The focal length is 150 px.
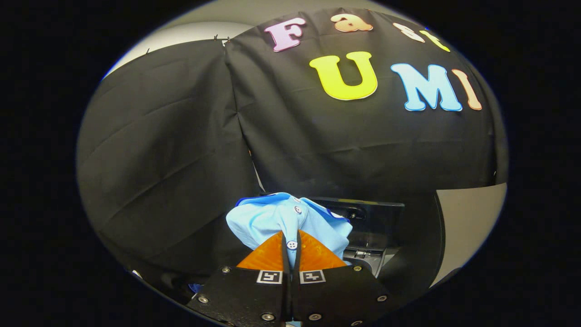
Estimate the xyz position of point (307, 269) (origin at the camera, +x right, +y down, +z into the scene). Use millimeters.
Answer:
(8, 73, 74)

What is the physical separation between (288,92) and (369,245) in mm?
802

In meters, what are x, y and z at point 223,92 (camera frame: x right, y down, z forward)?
(-0.405, -0.500, 0.665)

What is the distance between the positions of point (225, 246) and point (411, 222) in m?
1.234

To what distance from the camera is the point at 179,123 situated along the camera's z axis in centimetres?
52.0

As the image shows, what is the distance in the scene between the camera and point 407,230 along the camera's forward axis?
2.446 ft

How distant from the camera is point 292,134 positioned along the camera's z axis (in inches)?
29.80

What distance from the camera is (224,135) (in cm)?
69.6

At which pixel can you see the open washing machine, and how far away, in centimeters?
(370,227), 27.4 centimeters

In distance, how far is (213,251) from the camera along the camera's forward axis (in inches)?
24.82

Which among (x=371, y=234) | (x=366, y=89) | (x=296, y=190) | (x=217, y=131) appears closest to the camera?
(x=371, y=234)

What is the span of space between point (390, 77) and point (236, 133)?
870 millimetres

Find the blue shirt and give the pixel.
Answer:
[277, 220]

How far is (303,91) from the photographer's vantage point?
65.0 centimetres

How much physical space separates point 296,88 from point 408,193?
36.00 inches

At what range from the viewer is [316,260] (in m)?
0.085

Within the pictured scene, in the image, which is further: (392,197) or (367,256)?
(392,197)

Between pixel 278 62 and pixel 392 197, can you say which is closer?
pixel 278 62

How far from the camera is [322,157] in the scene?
0.776 meters
